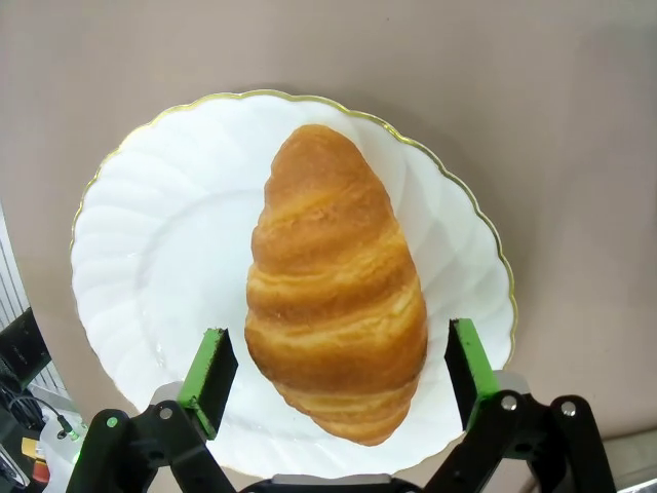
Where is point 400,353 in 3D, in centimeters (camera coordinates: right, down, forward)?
(2.4, 3.3, 11.8)

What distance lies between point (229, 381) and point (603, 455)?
0.12 metres

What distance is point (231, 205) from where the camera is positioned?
148 millimetres

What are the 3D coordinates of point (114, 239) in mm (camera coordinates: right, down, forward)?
(-103, -7, 157)

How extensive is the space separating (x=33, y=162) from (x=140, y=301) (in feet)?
0.35

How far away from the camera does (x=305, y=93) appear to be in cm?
13.2

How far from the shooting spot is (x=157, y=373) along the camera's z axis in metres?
0.19

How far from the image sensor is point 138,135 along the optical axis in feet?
0.43

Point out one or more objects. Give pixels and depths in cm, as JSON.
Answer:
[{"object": "round white scalloped plate", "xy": [144, 267], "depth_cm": 16.6}]

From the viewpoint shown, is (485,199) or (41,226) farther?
(41,226)

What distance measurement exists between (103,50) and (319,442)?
23.4cm

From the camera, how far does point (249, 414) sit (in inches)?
7.74

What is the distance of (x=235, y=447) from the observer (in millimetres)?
204

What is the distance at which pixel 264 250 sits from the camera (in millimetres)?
117

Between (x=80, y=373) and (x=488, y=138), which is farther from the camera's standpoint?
(x=80, y=373)

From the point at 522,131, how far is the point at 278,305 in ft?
0.37

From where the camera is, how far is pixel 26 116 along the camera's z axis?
5.86 inches

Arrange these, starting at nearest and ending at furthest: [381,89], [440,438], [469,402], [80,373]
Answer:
[469,402]
[381,89]
[440,438]
[80,373]
